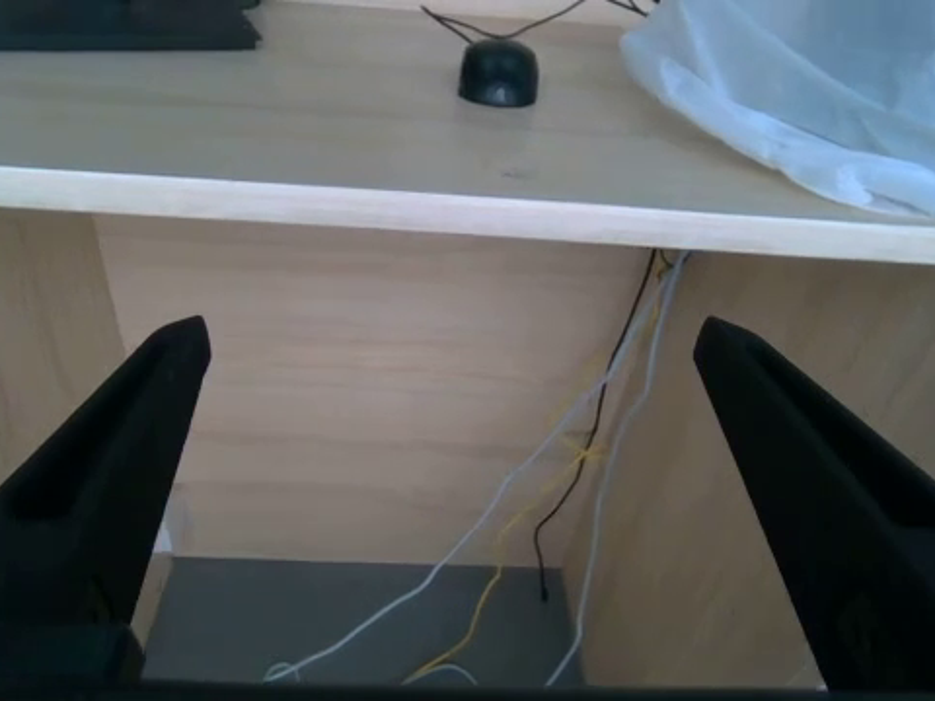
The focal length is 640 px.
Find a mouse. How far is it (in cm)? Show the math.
Position in the image: (499, 76)
Opposite edges: (460, 73), (538, 73)
Span in the image = 538 − 460 = 78 px
Real span ≈ 5.0 cm
Depth = focal length × real span / span in the image = 640 × 5.0 / 78 = 41.0 cm
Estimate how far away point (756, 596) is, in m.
0.66
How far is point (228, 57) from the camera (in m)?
0.42
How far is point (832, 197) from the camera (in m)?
0.31
